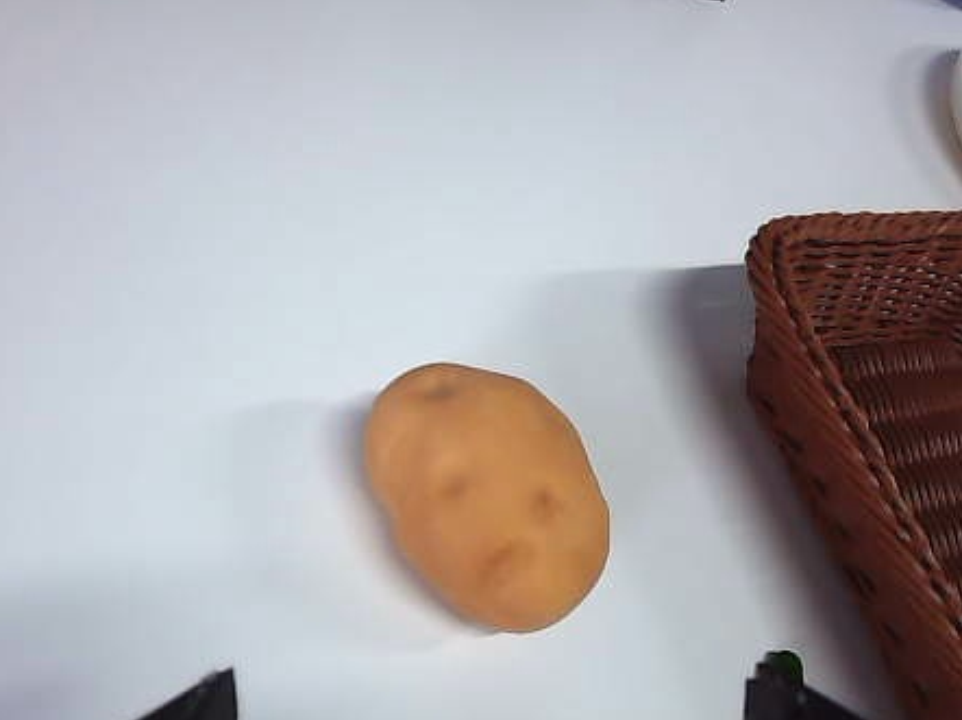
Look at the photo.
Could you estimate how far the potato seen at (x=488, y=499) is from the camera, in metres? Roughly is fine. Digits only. 0.29
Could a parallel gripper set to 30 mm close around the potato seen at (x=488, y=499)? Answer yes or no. no
